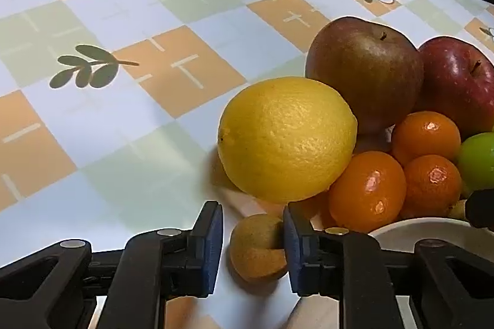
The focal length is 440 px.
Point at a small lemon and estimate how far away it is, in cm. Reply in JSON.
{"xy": [285, 132], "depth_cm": 17.2}
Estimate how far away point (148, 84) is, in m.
0.228
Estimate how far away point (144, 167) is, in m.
0.195
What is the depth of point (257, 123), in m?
0.173
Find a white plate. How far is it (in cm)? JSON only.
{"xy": [314, 315], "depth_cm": 15.1}
